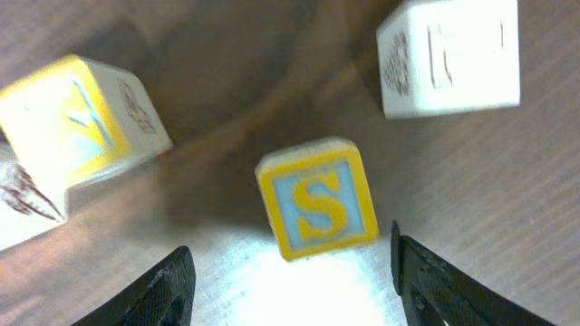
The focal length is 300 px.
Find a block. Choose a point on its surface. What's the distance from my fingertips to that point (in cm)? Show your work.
Where the fingertips would meet: at (286, 269), depth ≈ 9.5 cm
Block: at (311, 177), depth ≈ 8.4 cm
Ahead = object depth - fingertip depth = 8.4 - 9.5 = -1.1 cm
Right of the fingertips ≈ 0.7 cm
Down from the fingertips ≈ -3.0 cm
Distance = sqrt(ahead^2 + right^2 + down^2) = sqrt((-1.1)^2 + 0.7^2 + (-3.0)^2) = 3.3 cm
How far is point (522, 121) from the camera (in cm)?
11.3
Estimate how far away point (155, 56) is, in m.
0.11
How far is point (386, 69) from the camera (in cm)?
10.2
